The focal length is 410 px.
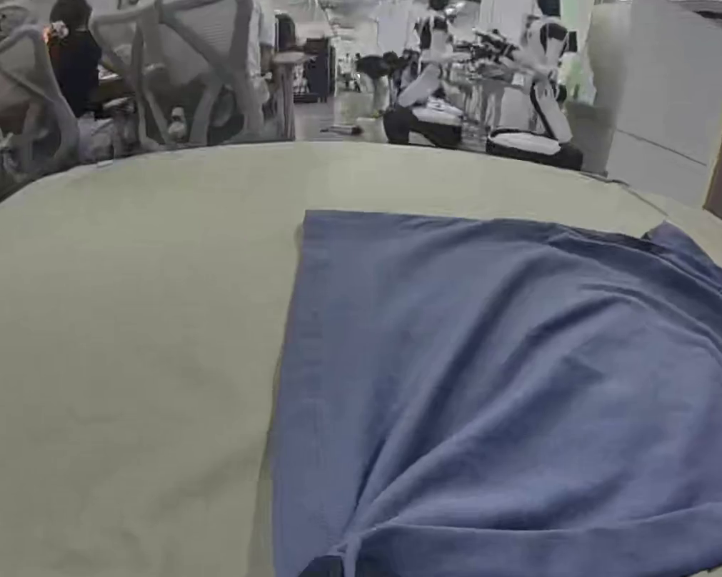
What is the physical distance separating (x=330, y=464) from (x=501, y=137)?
10.278 ft

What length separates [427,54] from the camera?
3.296 m

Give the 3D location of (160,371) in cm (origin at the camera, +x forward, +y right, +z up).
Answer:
(23.9, -13.0, -4.9)

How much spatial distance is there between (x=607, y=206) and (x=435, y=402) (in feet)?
2.348

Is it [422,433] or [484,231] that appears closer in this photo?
[422,433]

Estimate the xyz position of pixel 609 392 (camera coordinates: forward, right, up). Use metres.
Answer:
(0.225, 0.161, -0.058)

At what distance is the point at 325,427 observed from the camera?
0.650 ft

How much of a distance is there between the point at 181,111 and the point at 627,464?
1396 millimetres

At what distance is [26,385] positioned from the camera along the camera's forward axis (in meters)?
0.219

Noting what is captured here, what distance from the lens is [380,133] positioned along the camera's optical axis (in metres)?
3.916

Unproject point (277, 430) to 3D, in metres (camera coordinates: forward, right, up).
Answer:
(0.197, -0.043, -0.072)

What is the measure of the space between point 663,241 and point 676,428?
37.5cm

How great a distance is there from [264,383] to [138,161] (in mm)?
896

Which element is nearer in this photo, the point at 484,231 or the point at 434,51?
the point at 484,231

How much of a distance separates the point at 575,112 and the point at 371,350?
396.6cm

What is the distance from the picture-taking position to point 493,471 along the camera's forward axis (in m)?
0.170

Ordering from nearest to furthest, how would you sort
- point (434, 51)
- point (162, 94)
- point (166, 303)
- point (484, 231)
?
point (166, 303) < point (484, 231) < point (162, 94) < point (434, 51)

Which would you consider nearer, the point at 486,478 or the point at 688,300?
the point at 486,478

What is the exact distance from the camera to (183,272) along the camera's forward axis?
0.363m

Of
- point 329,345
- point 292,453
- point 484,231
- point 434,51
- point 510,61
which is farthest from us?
point 434,51

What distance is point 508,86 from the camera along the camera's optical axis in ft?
10.785

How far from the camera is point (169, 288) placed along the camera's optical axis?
0.336 meters

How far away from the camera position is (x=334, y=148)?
2.985 ft
